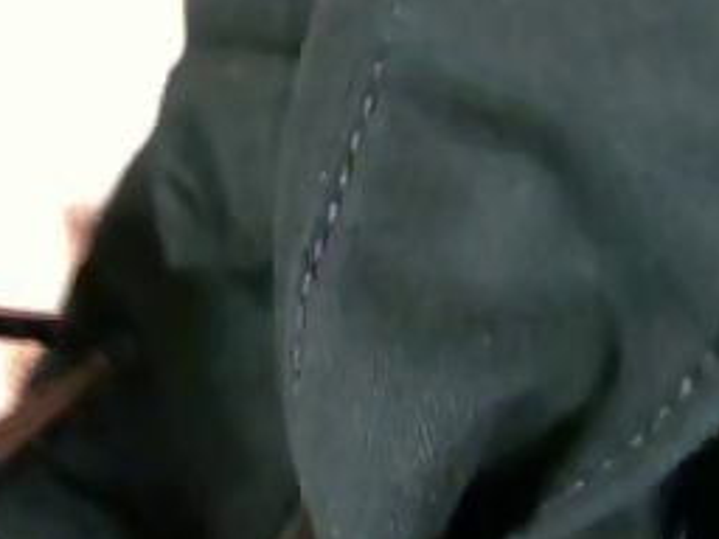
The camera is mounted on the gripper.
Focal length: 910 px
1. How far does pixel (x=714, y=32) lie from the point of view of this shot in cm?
The distance between the lens and pixel (x=714, y=32) is 8.3 centimetres.
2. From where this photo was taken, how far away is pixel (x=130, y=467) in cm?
Pixel (x=130, y=467) is at a depth of 32.4 centimetres.
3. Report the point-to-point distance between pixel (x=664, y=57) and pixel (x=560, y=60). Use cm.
Pixel (x=664, y=57) and pixel (x=560, y=60) sit about 1.0 centimetres from each other.
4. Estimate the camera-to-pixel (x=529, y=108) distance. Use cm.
Looking through the camera, pixel (x=529, y=108) is about 8.7 centimetres away.
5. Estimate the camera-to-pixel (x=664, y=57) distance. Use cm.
From the lens, pixel (x=664, y=57) is about 8.4 centimetres away.
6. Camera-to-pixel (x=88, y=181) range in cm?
Relative to the camera, pixel (x=88, y=181) sits at a depth of 34.7 centimetres.
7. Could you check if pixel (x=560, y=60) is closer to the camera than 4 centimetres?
no
